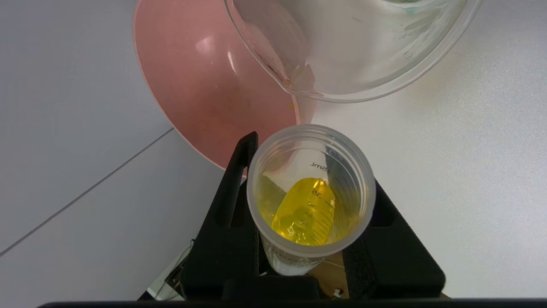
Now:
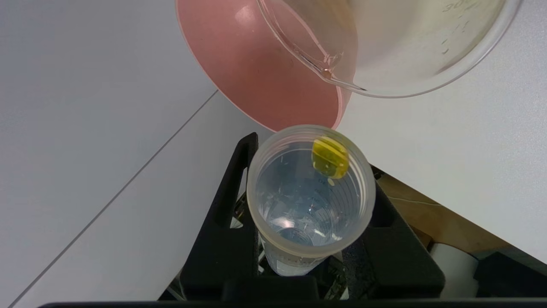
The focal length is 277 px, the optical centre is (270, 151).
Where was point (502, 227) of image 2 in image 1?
[451, 285]
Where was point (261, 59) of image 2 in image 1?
[218, 96]
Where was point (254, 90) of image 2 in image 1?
[208, 126]
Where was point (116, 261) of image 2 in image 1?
out of view
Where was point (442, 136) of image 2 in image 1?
[392, 185]
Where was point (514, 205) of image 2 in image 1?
[461, 258]
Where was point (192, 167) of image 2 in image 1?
[127, 214]
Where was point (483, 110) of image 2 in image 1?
[429, 158]
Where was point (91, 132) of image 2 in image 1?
[0, 155]
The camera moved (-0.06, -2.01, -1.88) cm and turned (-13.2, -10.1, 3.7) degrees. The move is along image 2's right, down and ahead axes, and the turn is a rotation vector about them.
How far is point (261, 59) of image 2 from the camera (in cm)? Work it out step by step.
Match in image 1: (218, 96)
Lens distortion: small
Corrected for the turn = (218, 96) rotated by (13.2, 10.1, -3.7) degrees = (260, 29)
Shift in y = 29 - 59 = -30 px
Pixels from centre = 29 - 151 = -122 px
Depth = (focal length × move down - pixels from centre × move ahead) / shift = (277 × (-2.01) - (-122) × (-1.88)) / (-30) = (-556.77 - 229.36) / (-30) = -786.13 / (-30) = 26.2 cm
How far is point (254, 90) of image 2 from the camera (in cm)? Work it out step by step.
Match in image 1: (208, 126)
Lens distortion: small
Corrected for the turn = (208, 126) rotated by (13.2, 10.1, -3.7) degrees = (253, 63)
Shift in y = 63 - 90 = -27 px
Pixels from centre = 63 - 151 = -88 px
Depth = (focal length × move down - pixels from centre × move ahead) / shift = (277 × (-2.01) - (-88) × (-1.88)) / (-27) = (-556.77 - 165.44) / (-27) = -722.21 / (-27) = 26.7 cm
